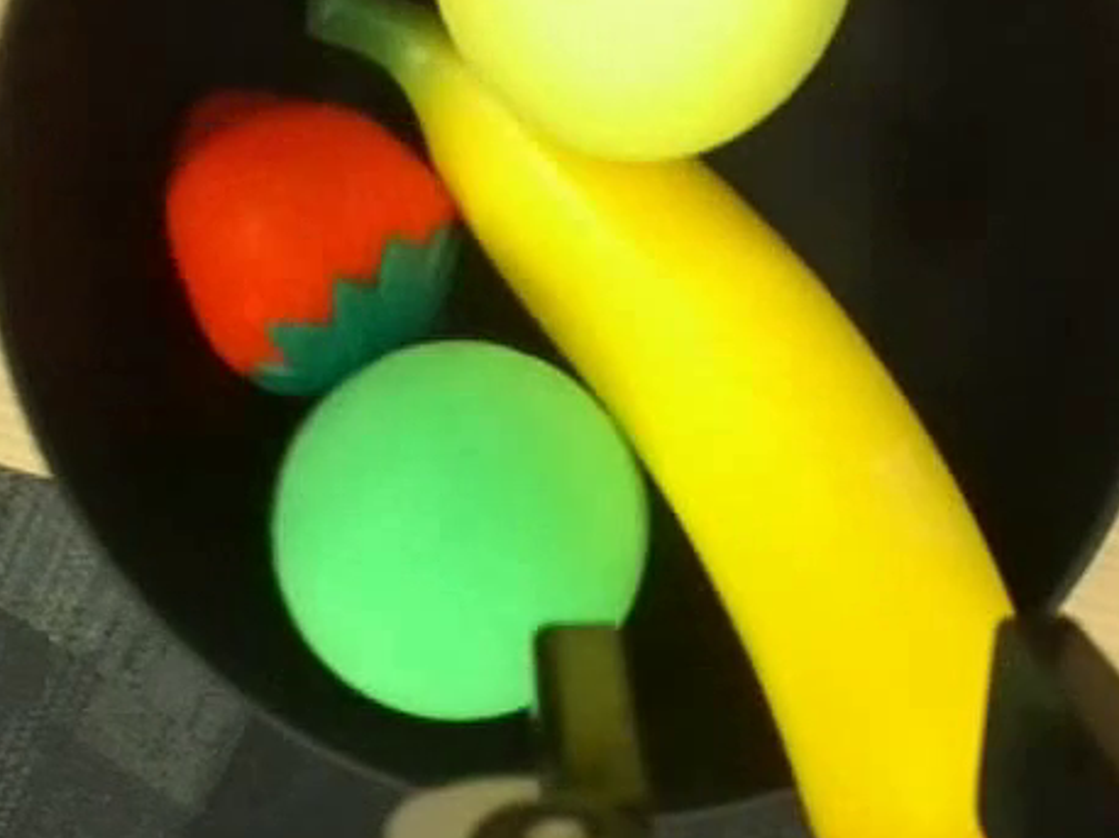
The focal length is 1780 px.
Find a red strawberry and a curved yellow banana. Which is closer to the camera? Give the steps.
Red strawberry: at (287, 213), depth ≈ 28.7 cm
Curved yellow banana: at (790, 419), depth ≈ 24.9 cm
Comparison: 24.9 < 28.7
Closer: curved yellow banana
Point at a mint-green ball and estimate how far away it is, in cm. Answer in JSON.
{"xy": [455, 521], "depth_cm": 27.3}
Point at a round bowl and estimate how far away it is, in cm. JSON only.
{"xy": [1024, 274], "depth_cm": 27.8}
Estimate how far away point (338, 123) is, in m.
0.298
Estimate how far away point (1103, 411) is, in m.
0.260
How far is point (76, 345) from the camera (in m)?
0.296
